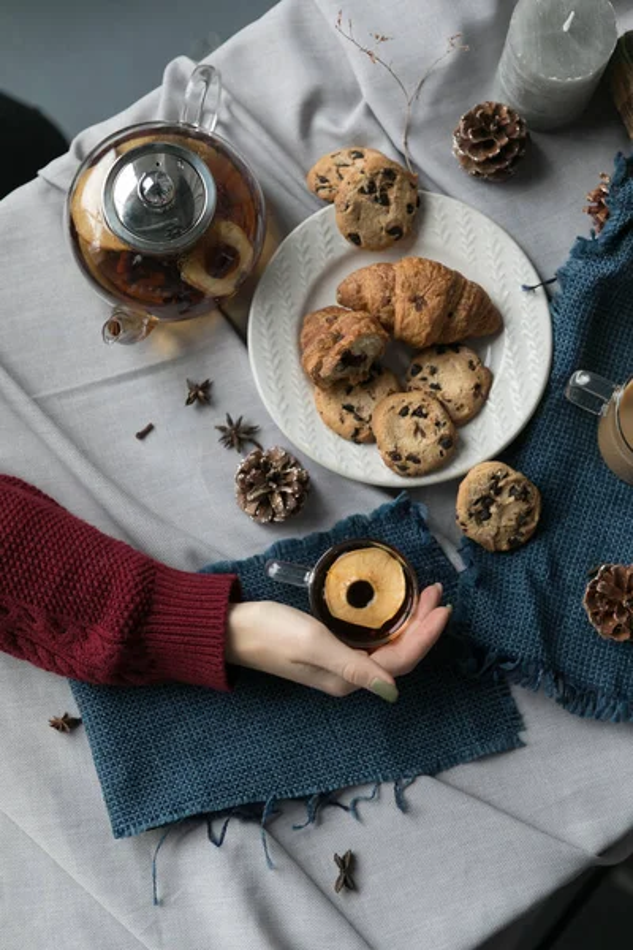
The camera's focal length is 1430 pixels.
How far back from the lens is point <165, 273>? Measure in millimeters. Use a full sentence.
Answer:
The distance between the lens and point <165, 273> is 1090 mm.
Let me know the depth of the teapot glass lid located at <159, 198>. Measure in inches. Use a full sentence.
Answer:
Along the camera's viewing axis, the teapot glass lid located at <159, 198> is 41.4 in out.
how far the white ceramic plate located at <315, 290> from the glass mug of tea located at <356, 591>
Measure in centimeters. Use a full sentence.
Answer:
The vector from the white ceramic plate located at <315, 290> to the glass mug of tea located at <356, 591> has a length of 25.0 cm.
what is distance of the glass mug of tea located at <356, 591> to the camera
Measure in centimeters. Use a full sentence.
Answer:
In camera coordinates, the glass mug of tea located at <356, 591> has a depth of 108.7 cm.
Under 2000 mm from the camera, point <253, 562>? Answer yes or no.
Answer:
yes
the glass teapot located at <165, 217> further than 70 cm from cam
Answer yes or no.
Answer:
yes
